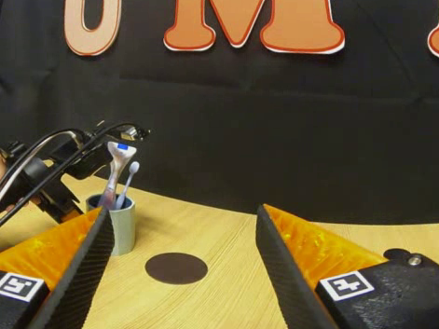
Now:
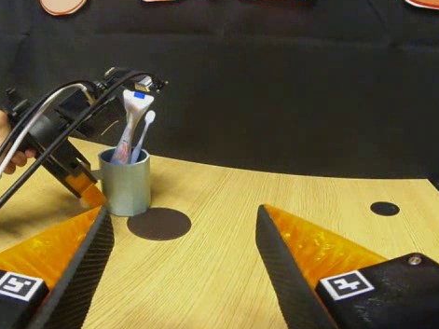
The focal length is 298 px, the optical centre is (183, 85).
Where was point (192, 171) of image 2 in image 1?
[211, 217]
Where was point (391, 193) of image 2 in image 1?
[405, 238]
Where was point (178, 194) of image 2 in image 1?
[196, 240]
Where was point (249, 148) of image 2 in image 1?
[269, 200]
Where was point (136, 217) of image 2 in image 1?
[153, 267]
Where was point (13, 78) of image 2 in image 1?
[36, 117]
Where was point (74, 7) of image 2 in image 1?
[99, 49]
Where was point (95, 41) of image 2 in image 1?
[120, 85]
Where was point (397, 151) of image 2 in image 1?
[415, 203]
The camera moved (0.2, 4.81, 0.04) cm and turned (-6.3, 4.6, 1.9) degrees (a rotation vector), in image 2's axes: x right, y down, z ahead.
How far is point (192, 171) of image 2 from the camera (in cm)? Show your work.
Match in image 1: (211, 217)
Lens distortion: too large to triangulate
Depth ≈ 56.7 cm
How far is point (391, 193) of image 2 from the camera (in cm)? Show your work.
Match in image 1: (405, 238)
Lens distortion: too large to triangulate
Depth ≈ 39.6 cm
